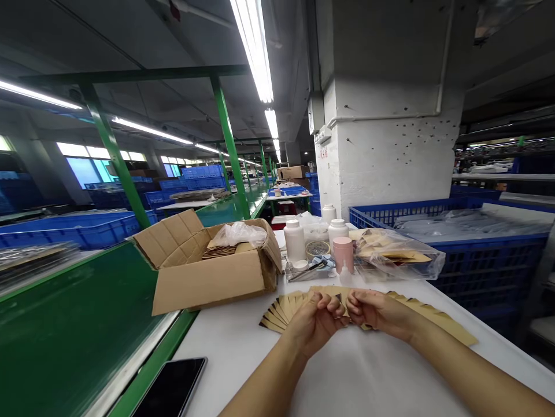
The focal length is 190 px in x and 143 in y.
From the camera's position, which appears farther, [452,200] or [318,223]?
[452,200]

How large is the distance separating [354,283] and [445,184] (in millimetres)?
1158

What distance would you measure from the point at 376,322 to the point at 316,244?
0.389 m

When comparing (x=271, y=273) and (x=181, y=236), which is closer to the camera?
(x=271, y=273)

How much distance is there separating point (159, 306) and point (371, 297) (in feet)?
1.298

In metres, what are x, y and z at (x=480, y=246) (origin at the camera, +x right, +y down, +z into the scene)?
(0.659, 0.165, 0.533)

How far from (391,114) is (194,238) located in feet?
4.120

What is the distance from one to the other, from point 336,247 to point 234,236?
0.321 meters

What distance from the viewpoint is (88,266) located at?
105.6 centimetres

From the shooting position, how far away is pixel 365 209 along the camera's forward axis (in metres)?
1.129

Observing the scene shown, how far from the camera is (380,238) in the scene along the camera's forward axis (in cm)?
57.7

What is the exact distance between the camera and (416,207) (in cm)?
112.5

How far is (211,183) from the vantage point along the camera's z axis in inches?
124.27

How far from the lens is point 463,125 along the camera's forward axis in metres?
1.815

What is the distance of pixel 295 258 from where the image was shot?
641 millimetres

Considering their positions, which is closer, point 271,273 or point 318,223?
point 271,273

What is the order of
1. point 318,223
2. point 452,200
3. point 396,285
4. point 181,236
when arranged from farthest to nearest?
1. point 452,200
2. point 318,223
3. point 181,236
4. point 396,285

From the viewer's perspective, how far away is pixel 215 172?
3.034 meters

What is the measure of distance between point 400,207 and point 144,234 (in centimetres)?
128.7

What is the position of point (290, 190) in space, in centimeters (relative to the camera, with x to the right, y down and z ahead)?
(18.9, -32.6, 257.2)

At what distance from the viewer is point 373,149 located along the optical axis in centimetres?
103.5

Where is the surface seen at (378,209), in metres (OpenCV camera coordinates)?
(0.645, 0.005, 1.121)

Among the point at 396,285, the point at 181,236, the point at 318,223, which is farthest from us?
the point at 318,223
